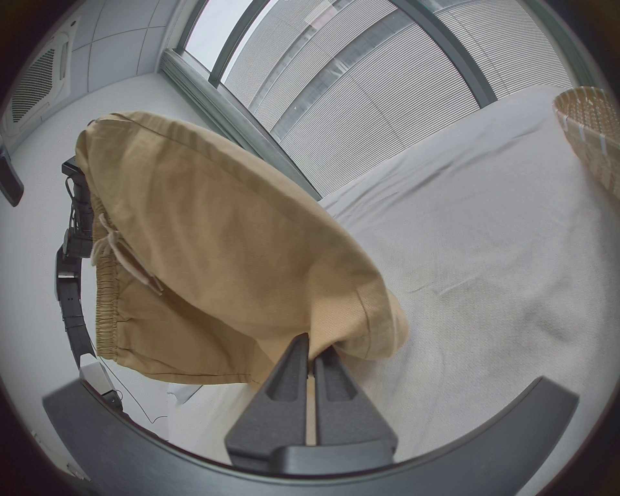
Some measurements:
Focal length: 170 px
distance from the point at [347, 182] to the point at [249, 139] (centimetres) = 87.3
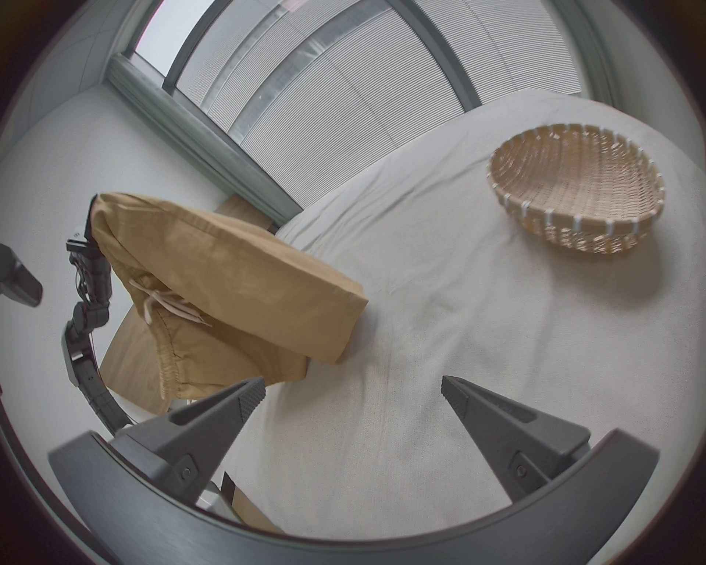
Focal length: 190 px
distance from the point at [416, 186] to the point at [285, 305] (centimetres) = 47.8
